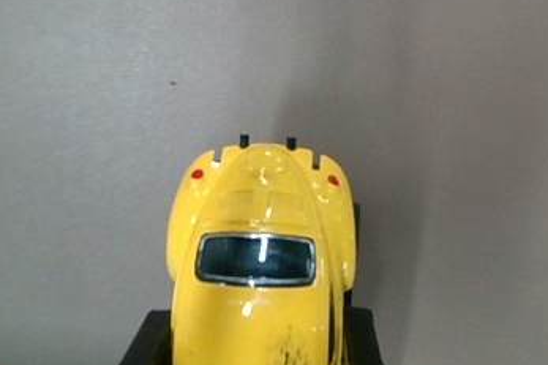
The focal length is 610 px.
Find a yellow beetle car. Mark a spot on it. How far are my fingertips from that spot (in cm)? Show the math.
Where the fingertips would meet: pixel (257, 342), depth ≈ 16.4 cm
Yellow beetle car: pixel (261, 226), depth ≈ 14.3 cm
Ahead = object depth - fingertip depth = 14.3 - 16.4 = -2.1 cm
Right of the fingertips ≈ 0.2 cm
Down from the fingertips ≈ -3.5 cm
Total distance = √(ahead² + right² + down²) = √((-2.1)² + 0.2² + (-3.5)²) = 4.1 cm
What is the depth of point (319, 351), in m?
0.138
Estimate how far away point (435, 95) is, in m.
0.276
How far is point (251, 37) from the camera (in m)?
0.267
